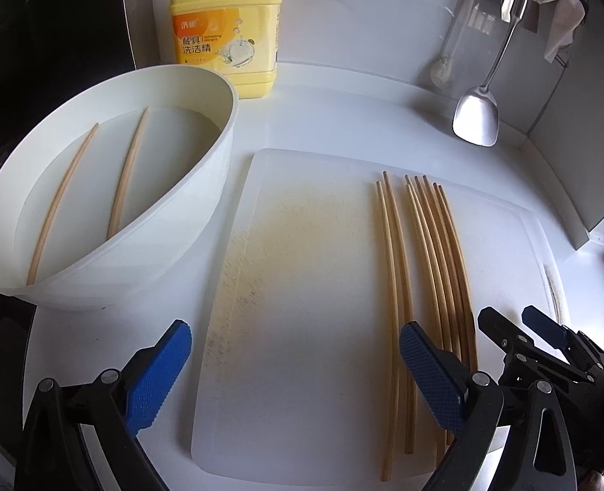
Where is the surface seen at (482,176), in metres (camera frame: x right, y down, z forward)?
(0.255, -0.098, 0.295)

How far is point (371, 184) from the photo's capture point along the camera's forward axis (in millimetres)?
233

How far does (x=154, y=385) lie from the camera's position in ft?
0.224

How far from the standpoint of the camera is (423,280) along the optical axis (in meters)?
0.183

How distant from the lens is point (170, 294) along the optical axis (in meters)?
0.167

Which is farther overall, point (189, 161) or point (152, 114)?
point (152, 114)

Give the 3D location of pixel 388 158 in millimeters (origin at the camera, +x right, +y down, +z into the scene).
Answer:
(99, -100, 275)

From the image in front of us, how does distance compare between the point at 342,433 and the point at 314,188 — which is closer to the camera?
the point at 342,433

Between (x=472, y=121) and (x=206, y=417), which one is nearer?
(x=206, y=417)

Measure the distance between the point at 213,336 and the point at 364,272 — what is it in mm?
112

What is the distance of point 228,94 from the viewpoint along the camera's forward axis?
18.9 cm

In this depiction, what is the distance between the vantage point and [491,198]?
0.257 m

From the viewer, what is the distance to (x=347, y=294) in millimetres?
173

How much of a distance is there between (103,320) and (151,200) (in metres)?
0.103

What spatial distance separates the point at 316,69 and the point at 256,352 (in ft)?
1.281

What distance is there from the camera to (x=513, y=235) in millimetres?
228

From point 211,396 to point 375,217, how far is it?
0.594 feet

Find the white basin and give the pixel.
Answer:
(211, 204)
